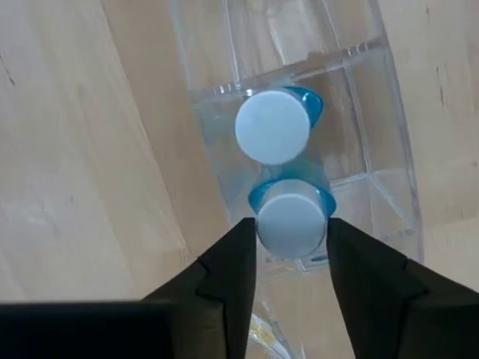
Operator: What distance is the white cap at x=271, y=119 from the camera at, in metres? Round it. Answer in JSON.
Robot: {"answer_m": 0.10}
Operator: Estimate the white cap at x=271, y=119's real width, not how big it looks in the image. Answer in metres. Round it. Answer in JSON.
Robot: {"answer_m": 0.02}
